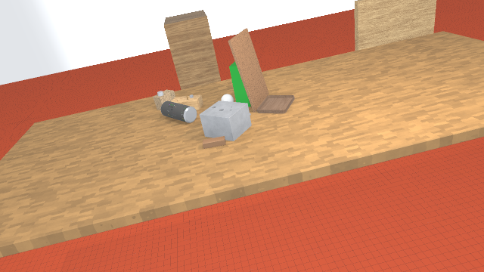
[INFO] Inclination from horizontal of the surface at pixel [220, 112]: 0°
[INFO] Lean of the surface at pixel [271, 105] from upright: 86°
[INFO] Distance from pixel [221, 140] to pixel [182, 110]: 22.0cm
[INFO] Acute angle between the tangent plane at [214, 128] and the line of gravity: 0°
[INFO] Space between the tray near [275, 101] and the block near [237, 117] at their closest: 7.9cm
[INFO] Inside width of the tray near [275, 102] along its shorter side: 8.9cm
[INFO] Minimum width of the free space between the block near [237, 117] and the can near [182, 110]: 9.8cm
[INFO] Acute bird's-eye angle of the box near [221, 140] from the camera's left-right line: 3°
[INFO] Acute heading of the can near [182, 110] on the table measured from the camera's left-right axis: 42°
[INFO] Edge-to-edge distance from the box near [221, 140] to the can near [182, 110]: 16.0cm
